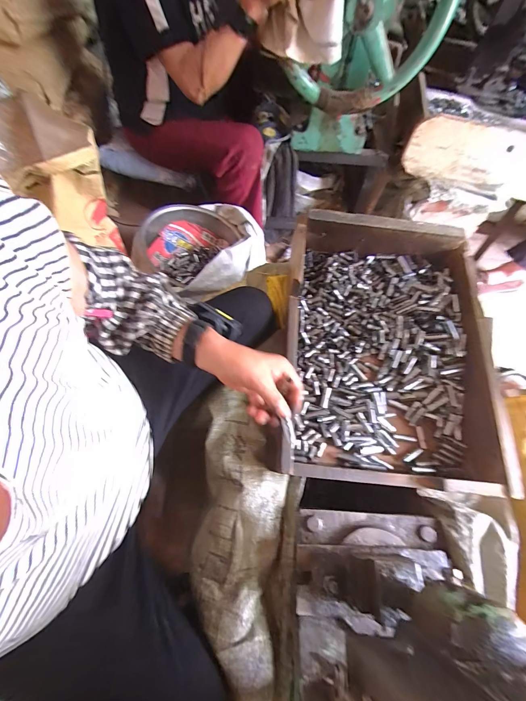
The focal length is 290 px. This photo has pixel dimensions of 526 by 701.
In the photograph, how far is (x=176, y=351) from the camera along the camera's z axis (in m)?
0.398

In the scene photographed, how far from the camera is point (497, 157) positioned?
31.52 inches

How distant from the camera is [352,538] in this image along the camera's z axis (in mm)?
408

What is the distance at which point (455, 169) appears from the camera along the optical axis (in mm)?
835

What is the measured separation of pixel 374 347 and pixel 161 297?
38.2 centimetres

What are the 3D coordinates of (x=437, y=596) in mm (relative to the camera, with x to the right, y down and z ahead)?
(146, 206, 245)

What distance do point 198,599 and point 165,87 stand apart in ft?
3.642

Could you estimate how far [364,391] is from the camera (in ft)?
1.698

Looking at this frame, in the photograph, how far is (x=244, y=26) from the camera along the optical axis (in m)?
0.640

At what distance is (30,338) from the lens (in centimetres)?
22.2

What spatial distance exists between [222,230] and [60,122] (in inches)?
18.35

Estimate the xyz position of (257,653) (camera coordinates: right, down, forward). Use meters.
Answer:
(-0.006, 0.384, 0.372)

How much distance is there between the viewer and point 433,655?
0.199 meters

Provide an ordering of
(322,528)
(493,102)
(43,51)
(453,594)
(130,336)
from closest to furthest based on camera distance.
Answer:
1. (453,594)
2. (130,336)
3. (322,528)
4. (43,51)
5. (493,102)

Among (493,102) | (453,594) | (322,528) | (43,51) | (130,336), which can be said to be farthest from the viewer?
(493,102)

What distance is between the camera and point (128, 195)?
1.091m

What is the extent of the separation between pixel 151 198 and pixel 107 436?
1062mm

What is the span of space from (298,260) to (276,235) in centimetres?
72.1

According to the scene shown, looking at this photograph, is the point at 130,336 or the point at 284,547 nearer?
the point at 130,336

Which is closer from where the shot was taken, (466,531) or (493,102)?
(466,531)

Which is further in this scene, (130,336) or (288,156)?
(288,156)

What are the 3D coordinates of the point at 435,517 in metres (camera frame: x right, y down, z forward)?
(0.261, 0.252, 0.443)

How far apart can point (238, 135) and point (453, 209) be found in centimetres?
67.6
